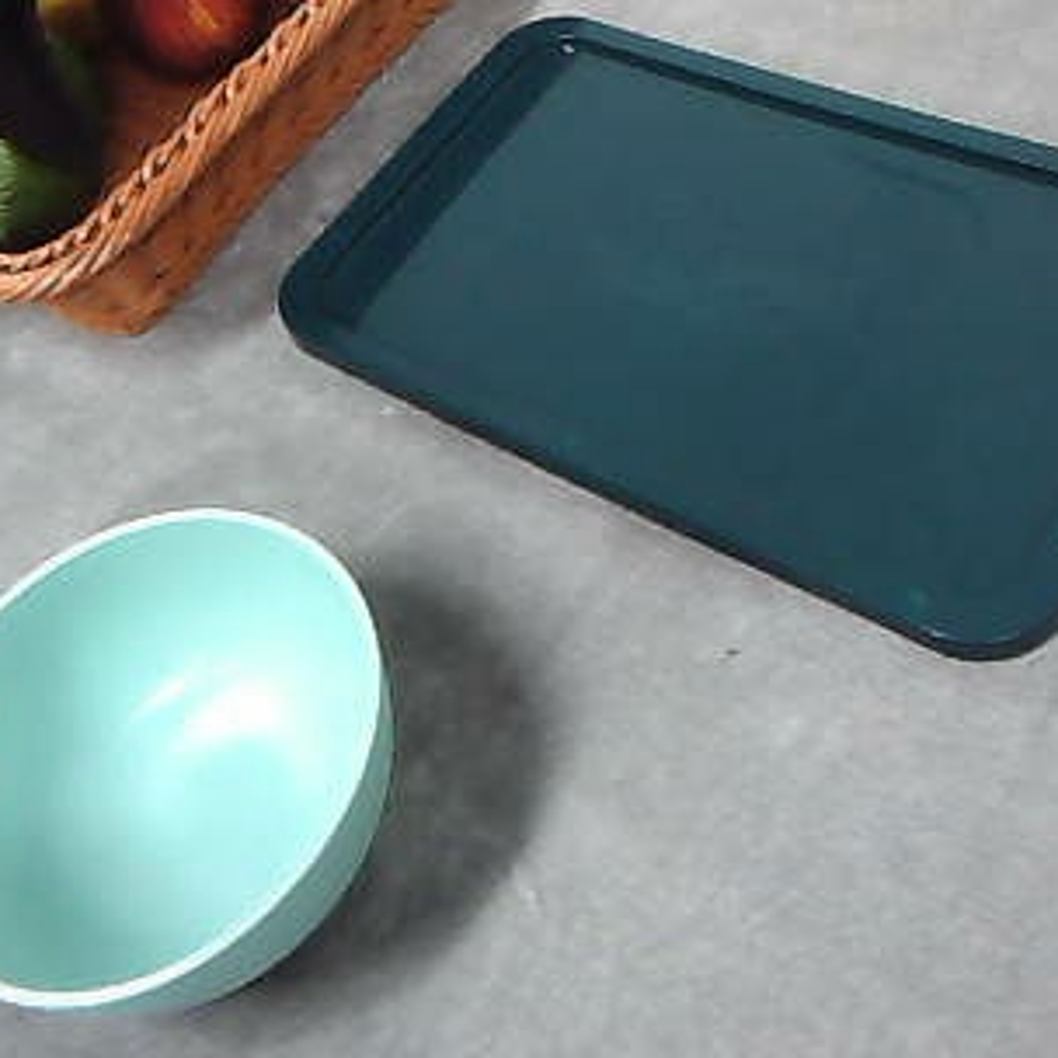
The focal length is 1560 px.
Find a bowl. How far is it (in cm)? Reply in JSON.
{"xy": [154, 760], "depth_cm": 41.0}
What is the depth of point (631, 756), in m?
0.387
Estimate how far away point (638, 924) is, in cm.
36.0
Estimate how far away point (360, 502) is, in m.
0.459
